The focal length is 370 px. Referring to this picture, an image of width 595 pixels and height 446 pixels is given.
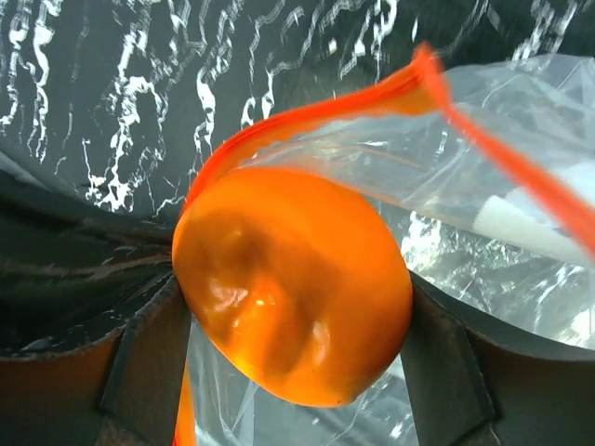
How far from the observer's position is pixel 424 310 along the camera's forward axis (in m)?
0.106

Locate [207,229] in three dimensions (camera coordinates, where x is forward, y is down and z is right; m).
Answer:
(0.107, 0.001, -0.027)

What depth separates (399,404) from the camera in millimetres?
316

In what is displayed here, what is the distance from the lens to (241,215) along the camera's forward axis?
10.3 centimetres

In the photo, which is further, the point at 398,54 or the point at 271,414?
the point at 271,414

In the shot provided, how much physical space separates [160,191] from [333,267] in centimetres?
31.4

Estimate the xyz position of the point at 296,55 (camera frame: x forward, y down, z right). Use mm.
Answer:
(284, -135, -4)

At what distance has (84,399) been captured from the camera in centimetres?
6.4

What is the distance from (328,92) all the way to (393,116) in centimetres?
5.4

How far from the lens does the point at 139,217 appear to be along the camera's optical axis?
1.275 ft

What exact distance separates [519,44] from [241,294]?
237 mm

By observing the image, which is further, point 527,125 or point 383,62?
point 383,62

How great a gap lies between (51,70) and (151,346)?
1.416ft

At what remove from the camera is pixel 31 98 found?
16.39 inches

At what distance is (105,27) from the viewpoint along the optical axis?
0.352 m

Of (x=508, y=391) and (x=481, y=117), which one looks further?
(x=481, y=117)

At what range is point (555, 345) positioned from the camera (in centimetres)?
7.2
